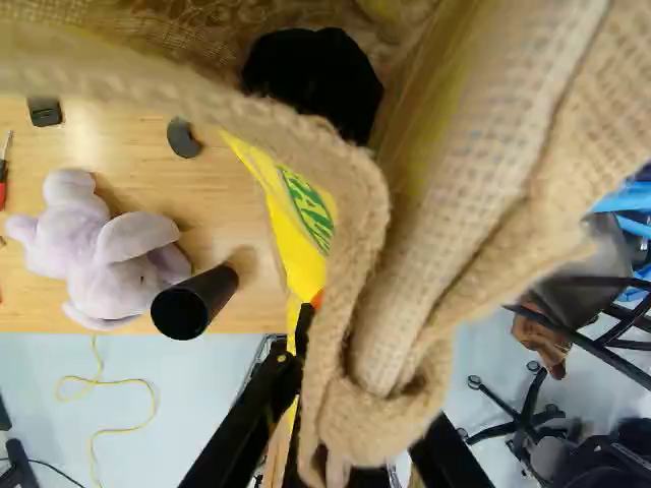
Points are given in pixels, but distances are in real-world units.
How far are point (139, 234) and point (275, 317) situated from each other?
0.999 feet

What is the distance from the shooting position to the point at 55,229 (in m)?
0.387

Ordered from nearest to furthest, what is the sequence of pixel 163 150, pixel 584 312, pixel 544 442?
pixel 163 150 < pixel 584 312 < pixel 544 442

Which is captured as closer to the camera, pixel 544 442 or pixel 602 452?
pixel 602 452

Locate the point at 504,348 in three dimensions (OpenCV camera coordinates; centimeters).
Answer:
(97.9, 54.3, 139.5)

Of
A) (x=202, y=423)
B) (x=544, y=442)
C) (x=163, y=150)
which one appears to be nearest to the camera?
(x=163, y=150)

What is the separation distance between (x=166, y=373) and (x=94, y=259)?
1282mm

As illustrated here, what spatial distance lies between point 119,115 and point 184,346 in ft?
3.926

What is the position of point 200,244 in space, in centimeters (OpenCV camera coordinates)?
(-28.5, -2.1, 52.1)

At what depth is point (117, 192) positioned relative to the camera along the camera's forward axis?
491 mm

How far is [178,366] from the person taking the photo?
1314 millimetres

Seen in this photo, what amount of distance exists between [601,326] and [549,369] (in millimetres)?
594

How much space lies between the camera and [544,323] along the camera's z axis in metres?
1.059

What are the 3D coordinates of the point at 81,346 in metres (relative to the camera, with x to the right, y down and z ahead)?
(-1.339, 0.488, 1.260)

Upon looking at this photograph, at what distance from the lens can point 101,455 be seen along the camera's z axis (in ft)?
4.606

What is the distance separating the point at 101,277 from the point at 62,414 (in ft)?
5.891

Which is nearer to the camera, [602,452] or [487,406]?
[602,452]

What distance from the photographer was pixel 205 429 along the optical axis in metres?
1.395

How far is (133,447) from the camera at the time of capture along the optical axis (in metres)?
1.401

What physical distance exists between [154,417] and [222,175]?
5.283 ft

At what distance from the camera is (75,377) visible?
50.98 inches

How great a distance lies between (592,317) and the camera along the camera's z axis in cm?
89.9

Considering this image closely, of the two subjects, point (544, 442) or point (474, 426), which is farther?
point (474, 426)
